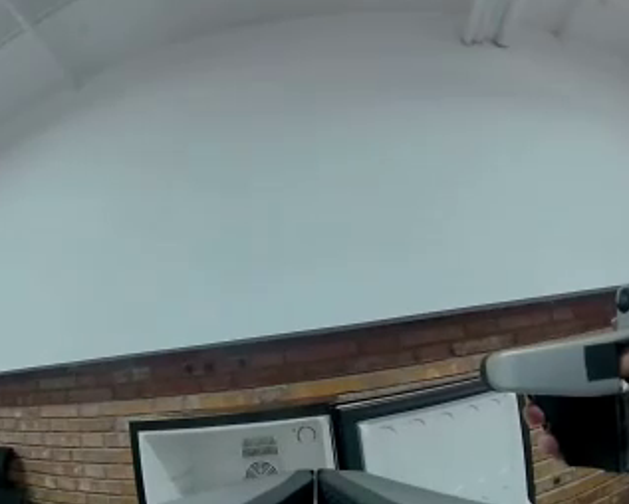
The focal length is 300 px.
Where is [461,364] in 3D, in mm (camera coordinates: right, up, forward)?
(478, -342, 855)

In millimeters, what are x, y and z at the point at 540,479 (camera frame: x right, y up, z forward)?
(771, -703, 659)

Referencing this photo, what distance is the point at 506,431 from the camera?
1.433ft

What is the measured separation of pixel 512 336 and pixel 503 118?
0.873 m

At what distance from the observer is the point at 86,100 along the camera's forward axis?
1371mm

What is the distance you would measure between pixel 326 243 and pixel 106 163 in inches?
39.40

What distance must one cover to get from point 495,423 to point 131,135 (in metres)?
1.574

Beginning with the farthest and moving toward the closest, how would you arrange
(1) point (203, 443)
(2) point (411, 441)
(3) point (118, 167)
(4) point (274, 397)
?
(3) point (118, 167) → (4) point (274, 397) → (1) point (203, 443) → (2) point (411, 441)

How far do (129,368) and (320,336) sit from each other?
27.52 inches

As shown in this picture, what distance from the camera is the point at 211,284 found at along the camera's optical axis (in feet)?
2.866

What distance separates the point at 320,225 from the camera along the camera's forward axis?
3.062 feet

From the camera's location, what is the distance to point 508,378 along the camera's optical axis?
13.4cm

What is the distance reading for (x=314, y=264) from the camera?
0.880 meters

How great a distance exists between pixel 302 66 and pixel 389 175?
0.688 m

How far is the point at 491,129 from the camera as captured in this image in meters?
1.085

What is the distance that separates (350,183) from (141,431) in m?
0.894

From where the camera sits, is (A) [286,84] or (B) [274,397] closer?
(B) [274,397]

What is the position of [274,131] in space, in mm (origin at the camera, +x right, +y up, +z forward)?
(-143, 445, 1109)

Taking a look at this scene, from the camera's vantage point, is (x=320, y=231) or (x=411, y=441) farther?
(x=320, y=231)

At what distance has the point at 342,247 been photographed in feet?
2.951

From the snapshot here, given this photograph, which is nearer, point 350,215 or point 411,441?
point 411,441

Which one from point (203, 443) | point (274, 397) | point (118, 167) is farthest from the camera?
point (118, 167)

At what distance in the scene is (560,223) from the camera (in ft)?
2.997
